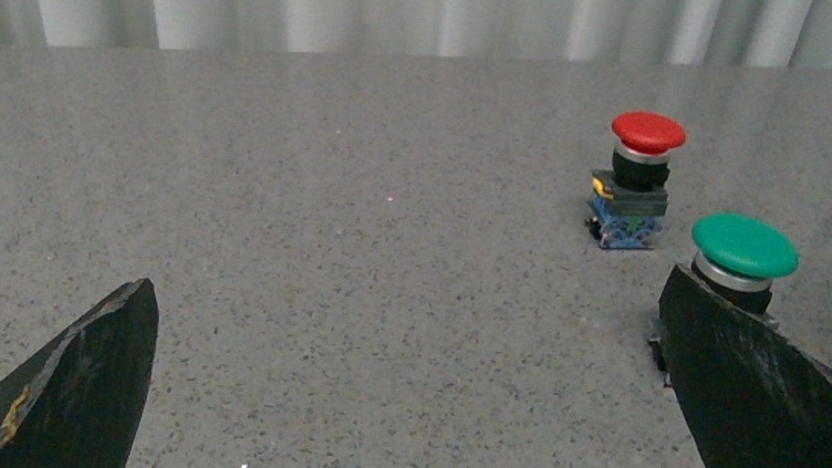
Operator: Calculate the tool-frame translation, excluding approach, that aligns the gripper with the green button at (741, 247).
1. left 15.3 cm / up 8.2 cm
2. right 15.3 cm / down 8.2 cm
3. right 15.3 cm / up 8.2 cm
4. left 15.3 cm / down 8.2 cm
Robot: 2
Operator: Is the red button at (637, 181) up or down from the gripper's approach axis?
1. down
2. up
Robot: 1
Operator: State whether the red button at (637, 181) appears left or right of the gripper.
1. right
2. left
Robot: 1
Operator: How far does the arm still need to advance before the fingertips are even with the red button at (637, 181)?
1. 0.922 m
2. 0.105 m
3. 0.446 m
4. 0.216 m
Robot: 4
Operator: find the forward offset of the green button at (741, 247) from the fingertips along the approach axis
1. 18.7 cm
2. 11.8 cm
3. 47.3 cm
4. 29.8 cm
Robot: 2
